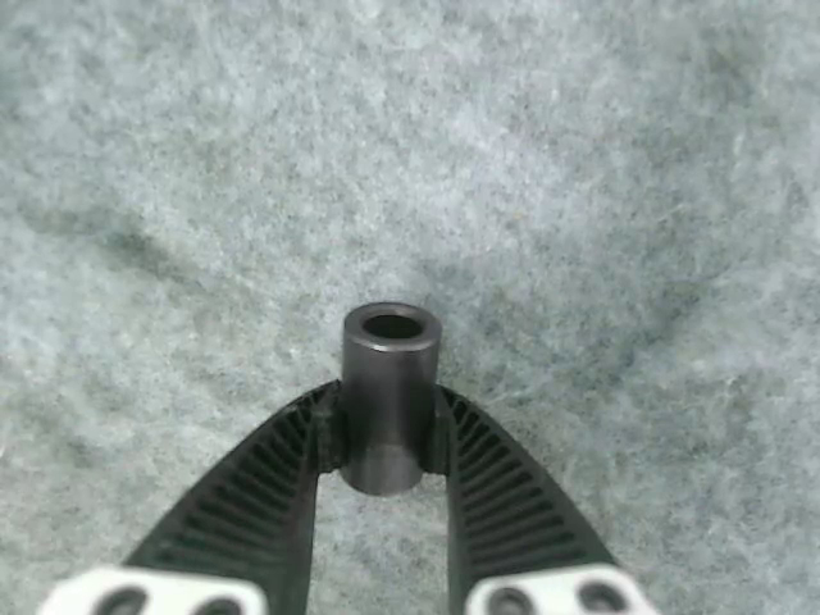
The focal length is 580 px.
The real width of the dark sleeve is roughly 19 millimeters.
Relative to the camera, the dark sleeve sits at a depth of 111 millimeters.
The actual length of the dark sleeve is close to 41 millimeters.
